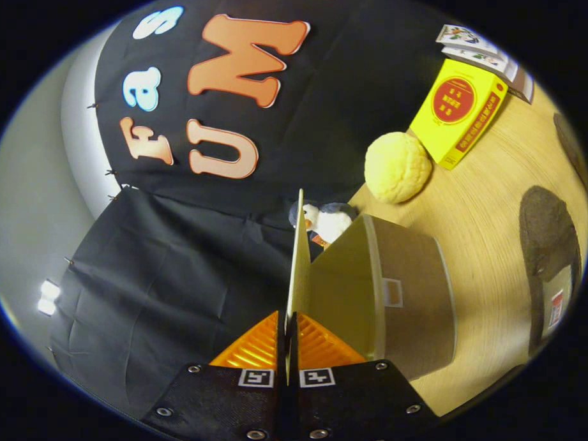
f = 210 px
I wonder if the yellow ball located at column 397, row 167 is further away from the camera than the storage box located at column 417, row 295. yes
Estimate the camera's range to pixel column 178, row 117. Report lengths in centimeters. 60.1 cm
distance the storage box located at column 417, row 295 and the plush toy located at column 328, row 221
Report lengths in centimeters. 39.0 cm
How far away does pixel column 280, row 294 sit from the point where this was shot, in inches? 34.6 in
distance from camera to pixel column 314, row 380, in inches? 2.3 in
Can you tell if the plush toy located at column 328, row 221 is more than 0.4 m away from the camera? yes
